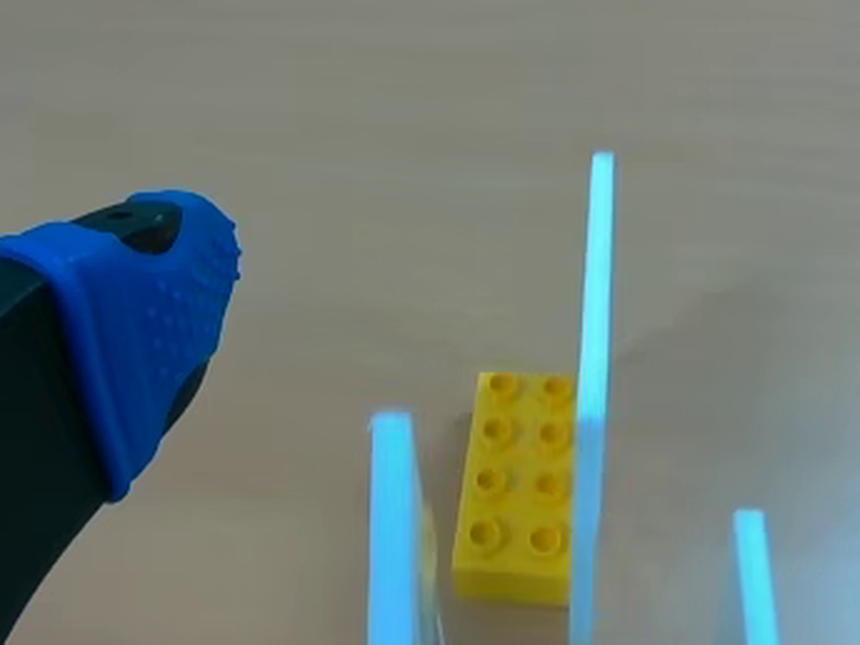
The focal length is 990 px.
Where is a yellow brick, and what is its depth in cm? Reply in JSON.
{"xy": [516, 508], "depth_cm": 26.5}
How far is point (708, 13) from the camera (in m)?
0.470
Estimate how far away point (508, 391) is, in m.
0.290
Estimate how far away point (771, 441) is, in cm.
30.6
